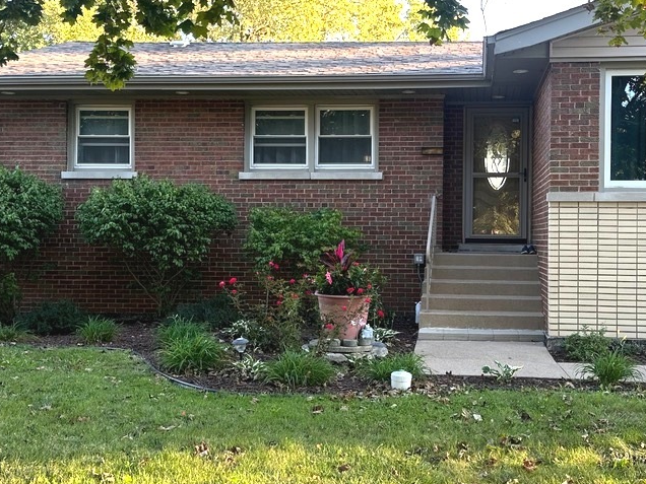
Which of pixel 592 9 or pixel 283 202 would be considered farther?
pixel 283 202

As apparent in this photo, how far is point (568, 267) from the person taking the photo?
24.7ft

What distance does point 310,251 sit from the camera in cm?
872

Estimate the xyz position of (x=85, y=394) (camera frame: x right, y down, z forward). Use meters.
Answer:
(-1.77, 1.14, 5.52)

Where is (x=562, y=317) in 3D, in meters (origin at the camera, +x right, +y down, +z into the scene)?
(2.60, 0.82, 7.55)

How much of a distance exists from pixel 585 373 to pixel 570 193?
216 centimetres

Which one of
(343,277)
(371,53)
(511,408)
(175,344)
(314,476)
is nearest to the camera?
(314,476)

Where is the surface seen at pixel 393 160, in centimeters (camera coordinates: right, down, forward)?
(99, -113, 983)

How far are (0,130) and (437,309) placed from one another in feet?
22.3

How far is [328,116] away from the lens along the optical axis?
33.2 feet

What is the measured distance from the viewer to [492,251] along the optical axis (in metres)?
10.3

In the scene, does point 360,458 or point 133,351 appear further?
point 133,351

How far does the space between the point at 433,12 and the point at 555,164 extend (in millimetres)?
3114

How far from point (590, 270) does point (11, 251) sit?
6981 millimetres

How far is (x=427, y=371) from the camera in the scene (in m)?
6.16

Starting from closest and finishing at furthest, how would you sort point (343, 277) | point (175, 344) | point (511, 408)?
point (511, 408), point (175, 344), point (343, 277)

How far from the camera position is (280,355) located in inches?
272

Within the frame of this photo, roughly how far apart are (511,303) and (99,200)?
17.5 ft

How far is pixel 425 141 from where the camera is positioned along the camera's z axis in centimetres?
976

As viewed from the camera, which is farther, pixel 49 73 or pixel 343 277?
pixel 49 73

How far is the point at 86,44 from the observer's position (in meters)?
13.0

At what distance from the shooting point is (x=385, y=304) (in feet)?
32.1

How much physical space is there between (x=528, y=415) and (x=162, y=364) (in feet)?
11.3
